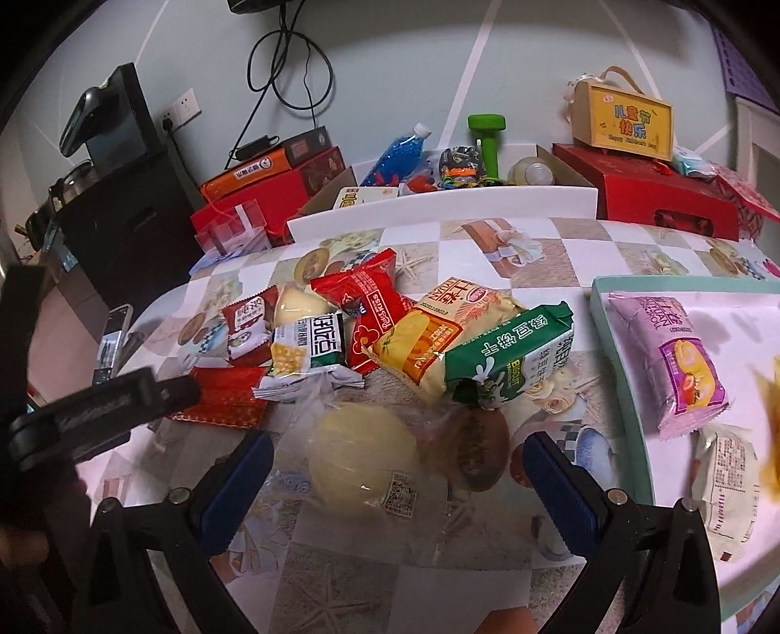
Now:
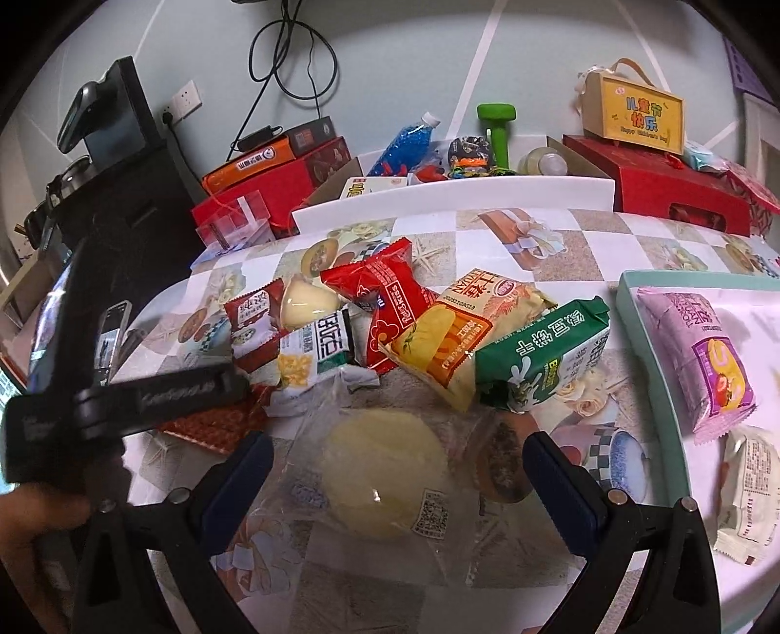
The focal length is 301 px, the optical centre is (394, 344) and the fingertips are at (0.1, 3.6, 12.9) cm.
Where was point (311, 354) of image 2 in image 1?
[305, 348]
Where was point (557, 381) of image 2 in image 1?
[523, 380]
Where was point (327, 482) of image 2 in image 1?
[313, 469]
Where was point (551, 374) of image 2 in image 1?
[514, 373]
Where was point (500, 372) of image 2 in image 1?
[465, 371]
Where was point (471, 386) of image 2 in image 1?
[441, 383]
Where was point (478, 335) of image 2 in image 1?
[449, 338]
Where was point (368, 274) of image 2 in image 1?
[352, 284]
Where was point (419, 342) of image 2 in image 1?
[395, 344]
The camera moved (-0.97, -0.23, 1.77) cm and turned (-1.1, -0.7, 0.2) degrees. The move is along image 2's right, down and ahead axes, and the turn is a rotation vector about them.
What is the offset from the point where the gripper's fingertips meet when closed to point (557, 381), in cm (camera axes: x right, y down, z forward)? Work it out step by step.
In image 1: (523, 380)
Lens distortion: too large to triangulate
Estimated depth ≈ 13.3 cm
Right of the camera ≈ 8.1 cm
Down from the camera ≈ 1.9 cm
From the fingertips = (right, down, depth) − fingertips = (8.1, 1.9, 13.3) − (0.1, 3.6, 12.9) = (8.0, -1.7, 0.4) cm
Would the fingertips close on that exact spot? no
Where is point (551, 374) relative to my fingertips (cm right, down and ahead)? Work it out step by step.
In image 1: (514, 373)
Lens distortion: too large to triangulate
Estimated depth ≈ 12.4 cm
Right of the camera ≈ 7.1 cm
Down from the camera ≈ 1.4 cm
From the fingertips = (right, down, depth) − fingertips = (7.1, 1.4, 12.4) − (0.1, 3.6, 12.9) = (7.0, -2.2, -0.5) cm
Would the fingertips close on that exact spot? no
